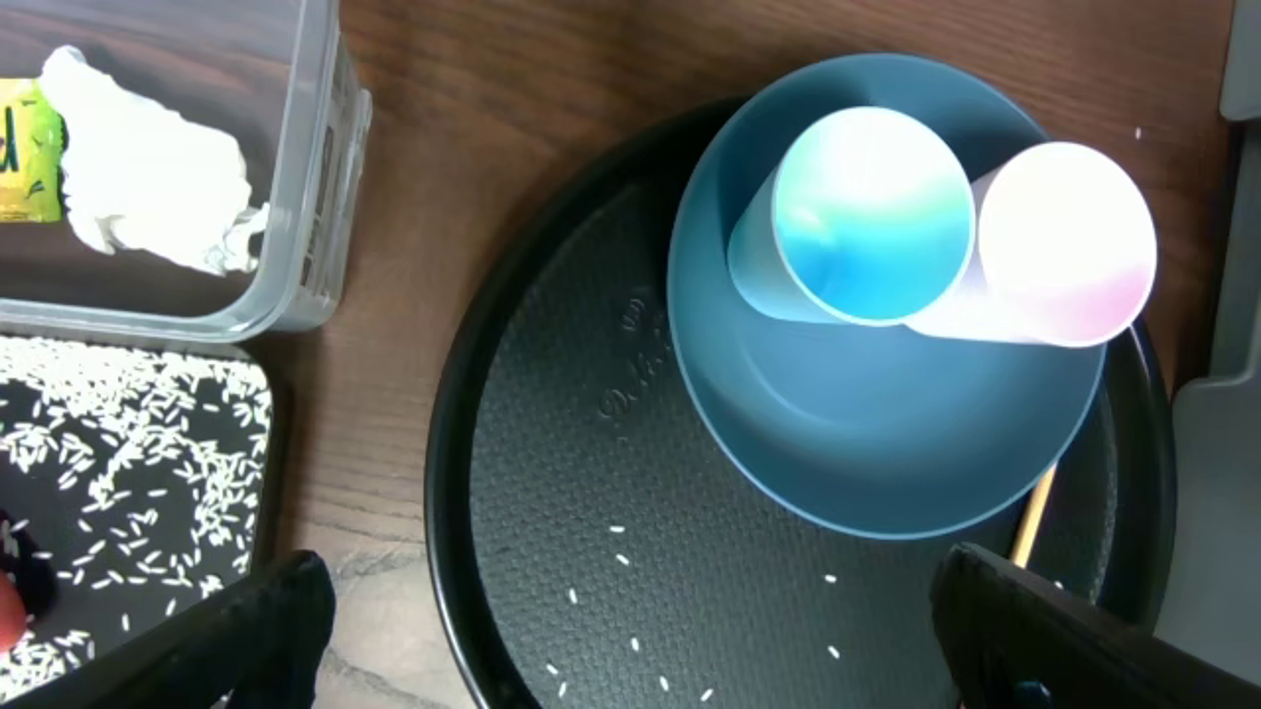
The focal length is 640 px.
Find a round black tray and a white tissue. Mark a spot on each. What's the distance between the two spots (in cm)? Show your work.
Round black tray: at (576, 453), depth ≈ 28.3 cm
White tissue: at (154, 188), depth ≈ 23.4 cm
Gap in the image plane ≈ 18.4 cm
Depth gap = 28.3 − 23.4 = 4.9 cm
Total distance = √(gap in the image plane² + depth gap²) = √(18.4² + 4.9²) = 19.0 cm
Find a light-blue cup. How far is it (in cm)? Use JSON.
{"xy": [856, 227], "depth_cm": 26.5}
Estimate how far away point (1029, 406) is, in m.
0.290
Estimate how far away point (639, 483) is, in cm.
28.7
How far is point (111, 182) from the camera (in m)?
0.233
